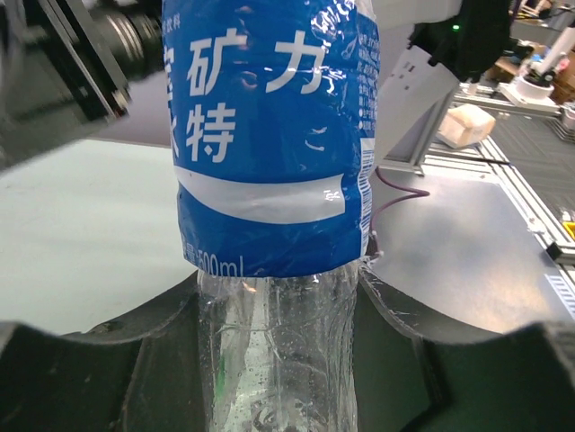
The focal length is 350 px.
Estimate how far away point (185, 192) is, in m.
0.085
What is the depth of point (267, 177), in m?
0.078
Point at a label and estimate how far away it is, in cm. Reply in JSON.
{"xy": [272, 78], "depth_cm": 7.4}
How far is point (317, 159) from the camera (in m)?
0.080
